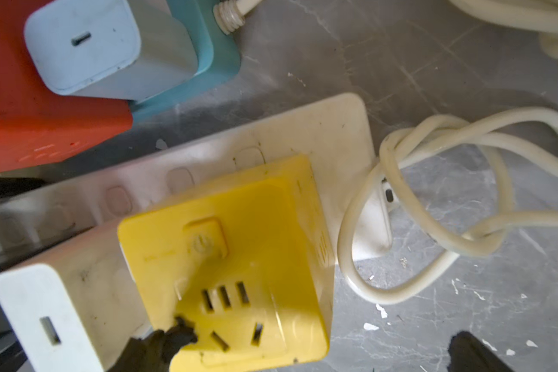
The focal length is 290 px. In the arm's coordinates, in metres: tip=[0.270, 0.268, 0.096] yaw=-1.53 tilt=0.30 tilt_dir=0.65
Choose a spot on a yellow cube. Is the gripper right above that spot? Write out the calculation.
Yellow cube: pixel (228, 254)
Where the gripper would land: (304, 347)
Gap right in the picture ≈ -0.025 m
Gap up in the picture ≈ 0.029 m
Picture right, in the arm's axes = (cos(yaw), sin(yaw)) = (cos(-1.53), sin(-1.53)) = (0.041, -0.999)
Picture up, in the arm's axes = (-sin(yaw), cos(yaw)) = (0.999, 0.041)
Move = gap right × picture right + gap up × picture up = -0.025 × (0.041, -0.999) + 0.029 × (0.999, 0.041) = (0.028, 0.026) m
New position = tip + move = (0.270, 0.268) + (0.028, 0.026) = (0.298, 0.294) m
Length of the move = √(0.028² + 0.026²) = 0.038 m
Lined up (within 0.02 m)? 0.038 ≥ 0.02, so no
